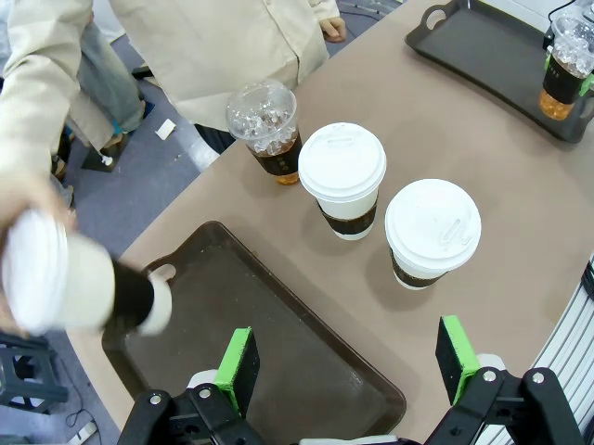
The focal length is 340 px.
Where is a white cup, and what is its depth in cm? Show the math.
Pixel: (343, 157)
Endpoints: (299, 169), (377, 188)
Size in the image = sqrt((377 - 299)^2 + (188 - 169)^2) = 80 px
Real size ≈ 8.0 cm
Distance from the camera = focal length * real size / size in the image = 340 * 8.0 / 80 = 34.0 cm
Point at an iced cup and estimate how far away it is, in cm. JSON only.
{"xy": [263, 108], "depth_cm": 38.1}
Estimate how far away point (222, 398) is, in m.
0.09
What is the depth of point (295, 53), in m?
0.58
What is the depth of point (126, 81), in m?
1.69
